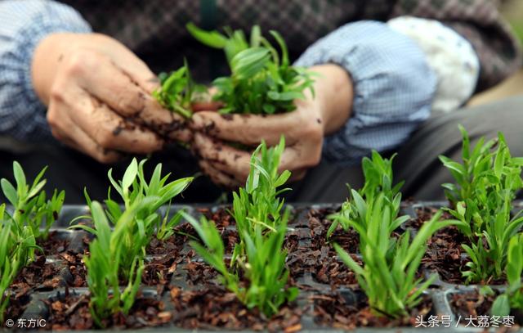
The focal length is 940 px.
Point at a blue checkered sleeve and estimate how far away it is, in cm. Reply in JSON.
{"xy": [376, 87], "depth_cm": 81.8}
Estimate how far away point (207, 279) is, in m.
0.555
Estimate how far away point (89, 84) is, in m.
0.717
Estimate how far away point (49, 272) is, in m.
0.568
